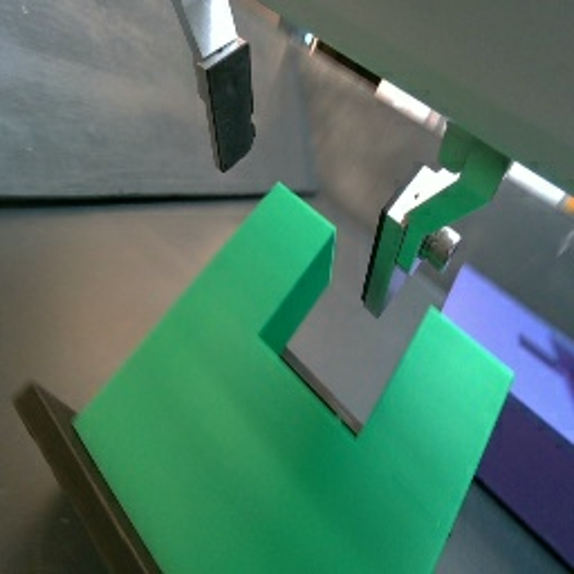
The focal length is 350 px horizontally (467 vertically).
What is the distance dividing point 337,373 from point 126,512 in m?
0.175

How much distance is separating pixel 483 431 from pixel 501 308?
0.986 ft

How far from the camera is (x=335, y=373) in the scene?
250 mm

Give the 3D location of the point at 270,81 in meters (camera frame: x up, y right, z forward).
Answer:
(0.226, -0.015, 0.513)

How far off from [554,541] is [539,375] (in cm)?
8.6

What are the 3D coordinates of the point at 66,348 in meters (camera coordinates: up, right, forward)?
(-0.022, -0.103, 0.166)

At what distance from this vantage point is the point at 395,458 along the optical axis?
0.100 m

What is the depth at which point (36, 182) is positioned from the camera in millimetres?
228

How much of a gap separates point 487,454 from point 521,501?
27mm

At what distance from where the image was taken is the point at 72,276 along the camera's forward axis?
0.202 m

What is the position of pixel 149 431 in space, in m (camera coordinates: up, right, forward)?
(-0.033, -0.040, 0.106)

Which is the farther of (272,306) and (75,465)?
(272,306)

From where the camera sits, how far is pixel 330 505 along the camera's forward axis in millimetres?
96

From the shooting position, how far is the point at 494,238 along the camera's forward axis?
476mm

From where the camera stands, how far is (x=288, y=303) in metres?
0.129

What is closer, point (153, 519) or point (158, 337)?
point (153, 519)

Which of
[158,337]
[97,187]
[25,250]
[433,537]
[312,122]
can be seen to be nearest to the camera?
[433,537]

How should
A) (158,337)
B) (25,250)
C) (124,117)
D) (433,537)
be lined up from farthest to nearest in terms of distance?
(124,117), (25,250), (158,337), (433,537)

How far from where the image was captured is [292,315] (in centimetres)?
13.8

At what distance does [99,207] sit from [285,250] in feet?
0.651

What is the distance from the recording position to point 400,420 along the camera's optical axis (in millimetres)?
105

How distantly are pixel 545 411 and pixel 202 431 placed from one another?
22.0 centimetres
